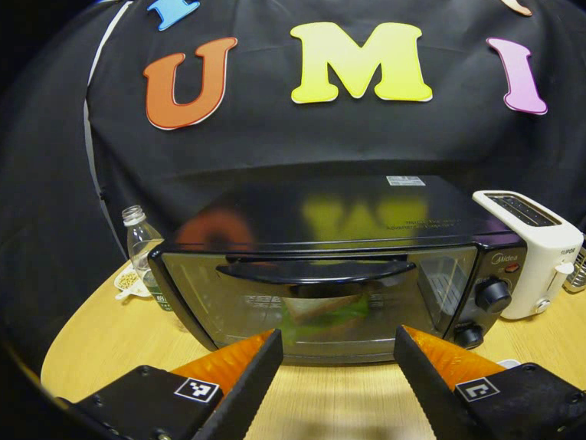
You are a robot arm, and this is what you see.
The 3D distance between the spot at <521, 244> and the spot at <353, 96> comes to 48.6 cm.
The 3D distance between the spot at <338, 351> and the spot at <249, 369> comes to 15.7 cm.
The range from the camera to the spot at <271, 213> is 22.9 cm.
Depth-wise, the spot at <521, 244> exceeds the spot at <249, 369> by 2.7 cm.
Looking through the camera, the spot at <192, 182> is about 61.4 cm away.
